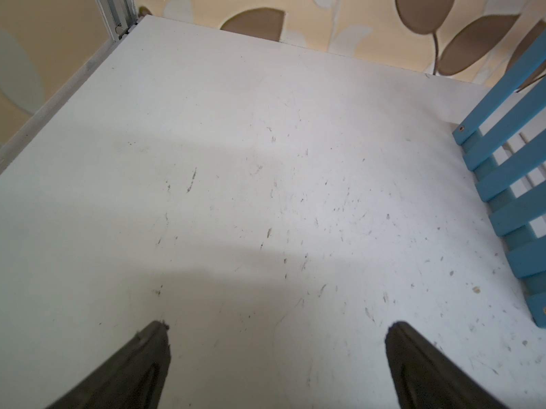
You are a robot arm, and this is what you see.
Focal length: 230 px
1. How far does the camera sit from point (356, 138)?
About 24.8 cm from the camera.
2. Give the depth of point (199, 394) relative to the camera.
Roughly 12.3 cm.
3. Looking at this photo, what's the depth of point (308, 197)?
Close to 19.8 cm.
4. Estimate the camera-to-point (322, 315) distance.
It's roughly 15.0 cm from the lens.
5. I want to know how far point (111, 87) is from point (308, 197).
About 22.8 cm.
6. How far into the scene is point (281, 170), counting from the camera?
Somewhere near 21.0 cm.
